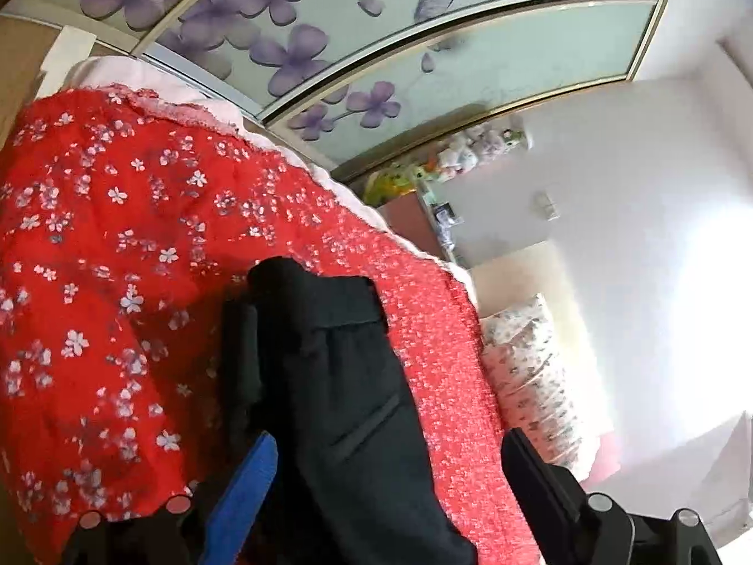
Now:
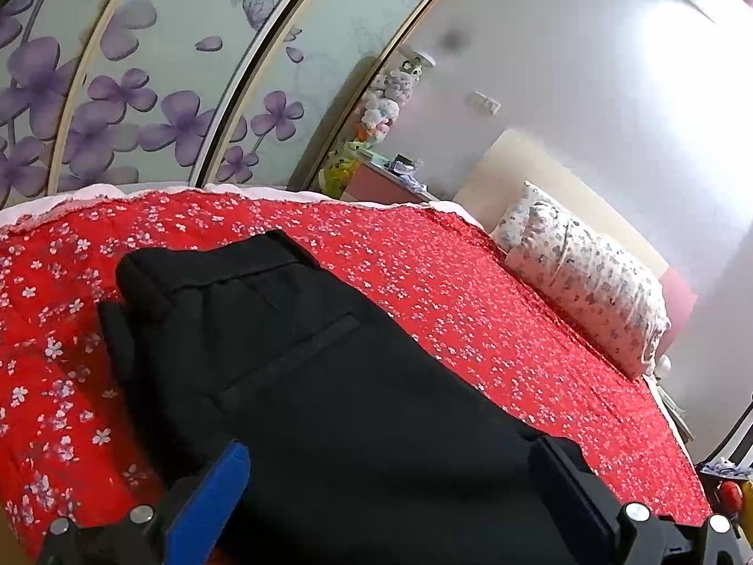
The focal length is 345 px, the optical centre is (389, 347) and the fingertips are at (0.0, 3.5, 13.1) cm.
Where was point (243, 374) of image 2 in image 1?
[343, 434]
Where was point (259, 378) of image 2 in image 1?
[351, 442]
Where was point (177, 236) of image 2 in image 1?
[283, 225]
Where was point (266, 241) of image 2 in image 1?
[363, 286]
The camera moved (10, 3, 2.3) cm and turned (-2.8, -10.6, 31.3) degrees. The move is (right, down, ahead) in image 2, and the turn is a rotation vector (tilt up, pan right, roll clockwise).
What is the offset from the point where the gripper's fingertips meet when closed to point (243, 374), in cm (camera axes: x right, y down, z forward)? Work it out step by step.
Match in image 1: (343, 434)
Lens distortion: small
With the camera's turn undone = (343, 434) rotated by (2.8, 10.6, -31.3) degrees = (451, 412)
Parallax in x = 451 - 243 = 208 px
Pixels from centre = 451 - 389 = 62 px
Depth = (focal length * move right - pixels from centre * move ahead) / parallax = (345 * 10 - 62 * 2.3) / 208 = (3450 - 142.6) / 208 = 3307.4 / 208 = 15.9 cm
Right of the camera ~ -7.2 cm
Down from the camera ~ 1.3 cm
Offset = (right, down, depth) - fingertips = (-7.2, 1.3, 15.9) - (0.0, 3.5, 13.1) = (-7.2, -2.2, 2.8) cm
Between the fingers? no
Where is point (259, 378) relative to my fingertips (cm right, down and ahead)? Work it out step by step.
Match in image 1: (351, 442)
Lens distortion: small
With the camera's turn undone = (351, 442) rotated by (2.8, 10.6, -31.3) degrees = (462, 415)
Parallax in x = 462 - 259 = 203 px
Pixels from centre = 462 - 389 = 73 px
Depth = (focal length * move right - pixels from centre * move ahead) / parallax = (345 * 10 - 73 * 2.3) / 203 = (3450 - 167.9) / 203 = 3282.1 / 203 = 16.2 cm
Right of the camera ~ -6.5 cm
Down from the camera ~ 1.5 cm
Offset = (right, down, depth) - fingertips = (-6.5, 1.5, 16.2) - (0.0, 3.5, 13.1) = (-6.5, -2.0, 3.1) cm
Between the fingers? no
